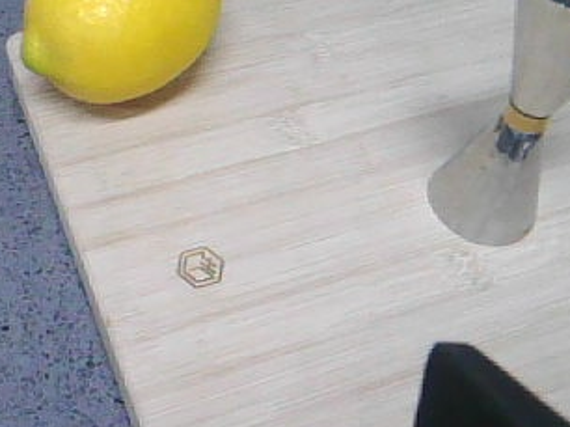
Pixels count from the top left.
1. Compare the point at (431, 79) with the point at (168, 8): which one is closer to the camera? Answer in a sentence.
In the comparison between the point at (431, 79) and the point at (168, 8), the closer to the camera is the point at (168, 8).
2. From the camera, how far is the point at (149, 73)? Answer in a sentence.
Along the camera's viewing axis, the point at (149, 73) is 345mm out.
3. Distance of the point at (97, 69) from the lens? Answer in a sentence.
The point at (97, 69) has a depth from the camera of 333mm.
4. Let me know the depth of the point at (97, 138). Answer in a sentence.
The point at (97, 138) lies at roughly 361mm from the camera.
